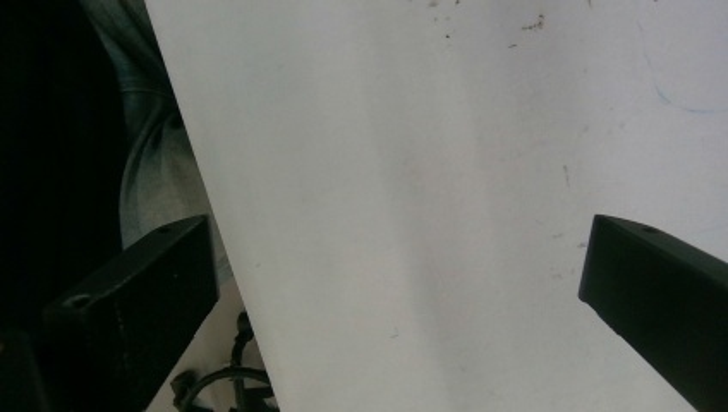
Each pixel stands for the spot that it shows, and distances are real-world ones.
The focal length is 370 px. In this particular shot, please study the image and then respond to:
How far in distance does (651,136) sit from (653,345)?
210 millimetres

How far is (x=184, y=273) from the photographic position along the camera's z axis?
0.258 feet

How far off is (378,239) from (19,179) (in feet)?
0.92

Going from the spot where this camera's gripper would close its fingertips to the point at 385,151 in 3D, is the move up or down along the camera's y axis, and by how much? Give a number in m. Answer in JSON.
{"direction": "up", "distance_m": 0.042}

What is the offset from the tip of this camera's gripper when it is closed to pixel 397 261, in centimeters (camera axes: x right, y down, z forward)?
(1.5, 3.2, 14.3)

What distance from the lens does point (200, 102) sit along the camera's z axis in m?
0.26

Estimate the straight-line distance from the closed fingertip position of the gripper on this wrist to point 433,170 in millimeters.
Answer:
143

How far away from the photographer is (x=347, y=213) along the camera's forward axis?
0.26m

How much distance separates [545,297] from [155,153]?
14.38 inches

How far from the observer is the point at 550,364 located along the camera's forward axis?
0.835 ft

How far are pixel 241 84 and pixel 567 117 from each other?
214 millimetres

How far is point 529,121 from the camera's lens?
0.781 ft

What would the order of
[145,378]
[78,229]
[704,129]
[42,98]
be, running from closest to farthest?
[145,378] < [704,129] < [42,98] < [78,229]

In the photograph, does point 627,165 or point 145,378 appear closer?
point 145,378

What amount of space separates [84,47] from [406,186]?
13.06 inches

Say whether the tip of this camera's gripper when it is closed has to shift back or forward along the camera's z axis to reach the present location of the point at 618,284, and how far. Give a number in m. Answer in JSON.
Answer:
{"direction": "back", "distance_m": 0.027}

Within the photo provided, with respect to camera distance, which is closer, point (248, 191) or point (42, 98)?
point (248, 191)

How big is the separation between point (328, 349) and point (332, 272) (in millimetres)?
57

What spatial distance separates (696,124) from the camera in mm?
230

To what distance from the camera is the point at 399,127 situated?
24.6 cm

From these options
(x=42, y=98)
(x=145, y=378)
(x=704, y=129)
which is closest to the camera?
(x=145, y=378)

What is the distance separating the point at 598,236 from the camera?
0.298 ft

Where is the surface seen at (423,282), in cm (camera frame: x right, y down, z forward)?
(4.1, 5.3, 25.6)

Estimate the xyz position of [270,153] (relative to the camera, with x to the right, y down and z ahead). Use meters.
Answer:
(-0.063, -0.035, 0.255)

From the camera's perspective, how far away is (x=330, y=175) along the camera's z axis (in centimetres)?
25.3

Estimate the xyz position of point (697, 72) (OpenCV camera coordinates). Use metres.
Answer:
(0.204, -0.081, 0.226)

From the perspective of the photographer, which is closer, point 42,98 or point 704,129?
point 704,129
